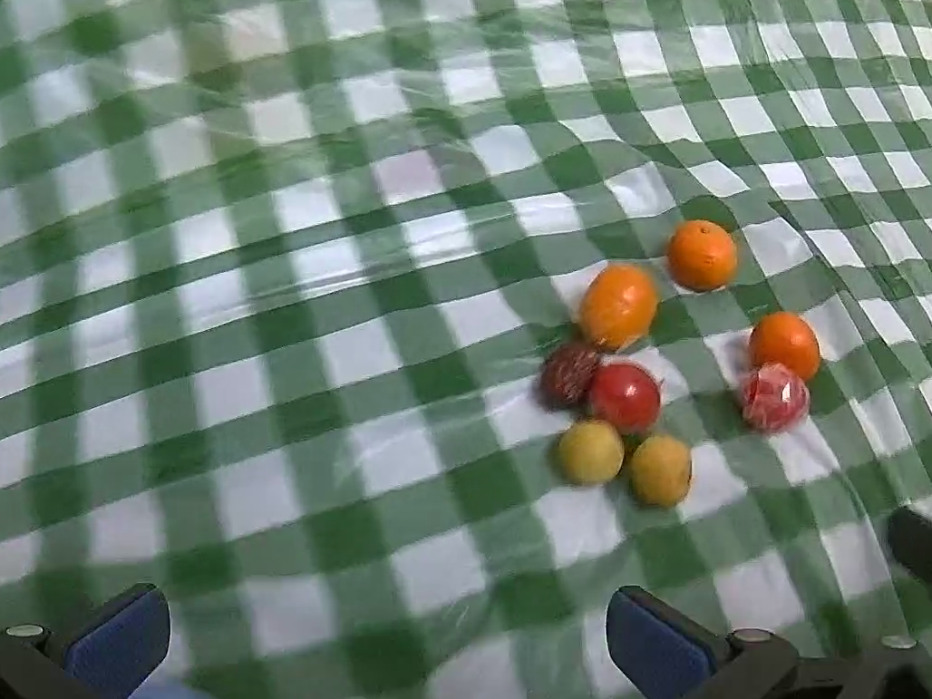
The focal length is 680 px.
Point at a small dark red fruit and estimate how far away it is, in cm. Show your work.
Position in the image: (566, 376)
Endpoints: (552, 405), (584, 341)
Size in pixels = sqrt((584 - 552)**2 + (405 - 341)**2) = 72 px
Physical size ~ 3.2 cm
Distance = focal length * physical size / size in pixels = 680 * 3.2 / 72 = 30.2 cm
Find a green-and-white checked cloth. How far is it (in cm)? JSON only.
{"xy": [158, 200], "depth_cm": 35.9}
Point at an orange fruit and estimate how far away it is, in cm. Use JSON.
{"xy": [621, 303], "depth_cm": 28.6}
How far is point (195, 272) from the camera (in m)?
0.34
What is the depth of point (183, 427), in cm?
29.3
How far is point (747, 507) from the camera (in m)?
0.25
